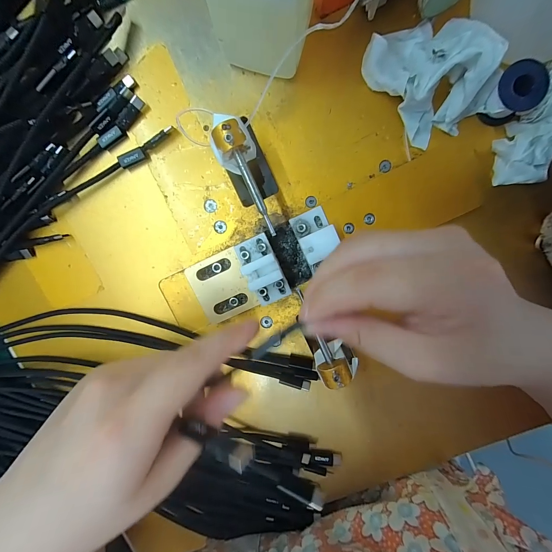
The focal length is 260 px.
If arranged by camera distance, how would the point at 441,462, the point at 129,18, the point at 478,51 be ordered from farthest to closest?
1. the point at 441,462
2. the point at 129,18
3. the point at 478,51

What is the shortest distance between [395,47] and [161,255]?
227 millimetres

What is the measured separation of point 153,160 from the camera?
20.3cm

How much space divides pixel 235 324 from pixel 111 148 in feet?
0.550

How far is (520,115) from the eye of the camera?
0.184 meters

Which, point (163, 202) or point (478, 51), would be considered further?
point (163, 202)

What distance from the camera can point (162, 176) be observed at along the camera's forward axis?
20.5 centimetres

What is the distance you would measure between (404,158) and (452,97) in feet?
0.146

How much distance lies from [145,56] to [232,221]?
13.2 cm

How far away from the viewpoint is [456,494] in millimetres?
201

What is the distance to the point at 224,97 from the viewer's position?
19.6cm

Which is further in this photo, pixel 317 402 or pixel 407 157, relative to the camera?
pixel 317 402

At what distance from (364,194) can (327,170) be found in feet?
0.110

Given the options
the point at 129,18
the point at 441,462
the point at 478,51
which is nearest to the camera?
the point at 478,51

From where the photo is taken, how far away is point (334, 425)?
0.232 m

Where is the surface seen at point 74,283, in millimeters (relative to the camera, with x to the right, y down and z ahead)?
(-167, 6, 219)

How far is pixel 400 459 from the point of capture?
0.239 m

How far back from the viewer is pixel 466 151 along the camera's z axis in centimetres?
19.2

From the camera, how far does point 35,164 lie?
0.636 feet

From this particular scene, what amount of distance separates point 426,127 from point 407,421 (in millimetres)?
233

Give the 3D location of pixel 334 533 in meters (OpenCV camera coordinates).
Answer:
(0.046, 0.201, 0.207)

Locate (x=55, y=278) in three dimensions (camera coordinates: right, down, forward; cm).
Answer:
(-18.3, 0.2, 22.0)

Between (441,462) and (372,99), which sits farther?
(441,462)
